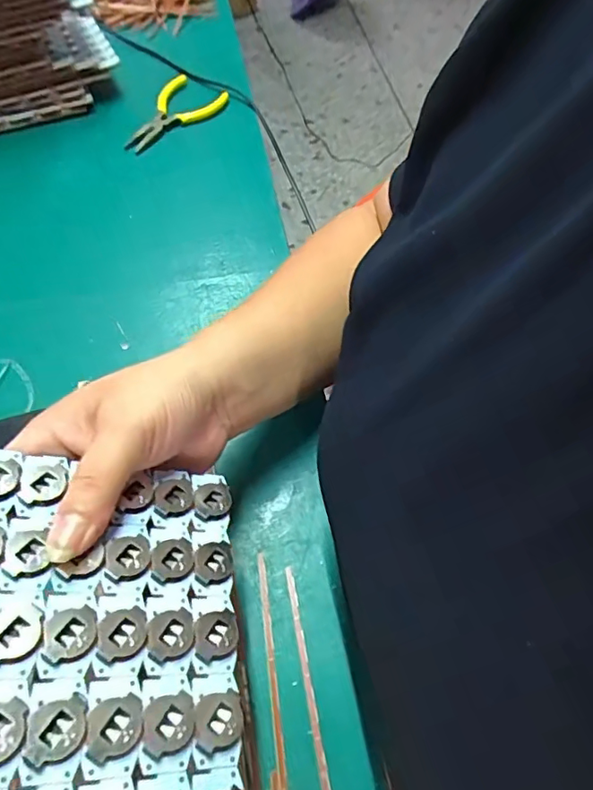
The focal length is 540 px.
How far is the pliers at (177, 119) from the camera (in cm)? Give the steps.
Edges: (125, 148), (229, 96)
True size parallel to the image plane: about 11.8 cm
Size in the image = sqrt((229 - 125)^2 + (148 - 96)^2) = 116 px
Depth = focal length * true size / size in the image = 540 * 11.8 / 116 = 54.9 cm
